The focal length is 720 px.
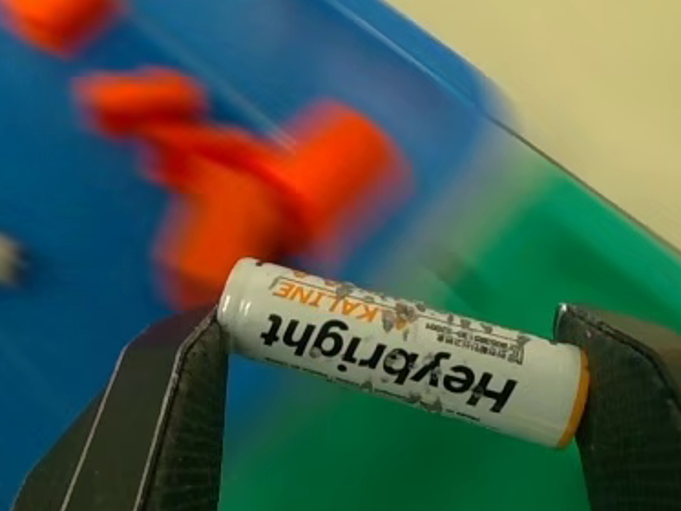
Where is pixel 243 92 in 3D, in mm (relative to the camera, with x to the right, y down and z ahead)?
(-30, -50, 220)

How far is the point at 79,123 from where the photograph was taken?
214mm

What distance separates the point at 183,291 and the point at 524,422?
11.2 centimetres

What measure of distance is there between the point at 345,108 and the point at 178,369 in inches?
6.02

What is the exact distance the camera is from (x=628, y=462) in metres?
0.079

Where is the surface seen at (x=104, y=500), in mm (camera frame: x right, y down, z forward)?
(-20, 21, 59)

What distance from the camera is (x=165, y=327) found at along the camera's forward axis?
0.292ft

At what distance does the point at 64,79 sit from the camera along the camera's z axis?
0.221m

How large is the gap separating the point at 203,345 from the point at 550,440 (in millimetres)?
45

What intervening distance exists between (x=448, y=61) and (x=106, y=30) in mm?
109

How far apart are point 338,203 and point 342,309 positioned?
0.104 m

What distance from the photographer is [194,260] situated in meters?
0.181

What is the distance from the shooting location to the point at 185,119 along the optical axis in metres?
0.214

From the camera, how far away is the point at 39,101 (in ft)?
0.709

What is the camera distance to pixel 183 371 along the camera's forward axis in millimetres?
75

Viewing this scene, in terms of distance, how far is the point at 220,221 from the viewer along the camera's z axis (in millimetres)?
186

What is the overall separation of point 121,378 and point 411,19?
189mm

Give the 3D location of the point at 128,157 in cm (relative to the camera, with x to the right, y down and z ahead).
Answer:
(-6.3, -2.9, 21.0)
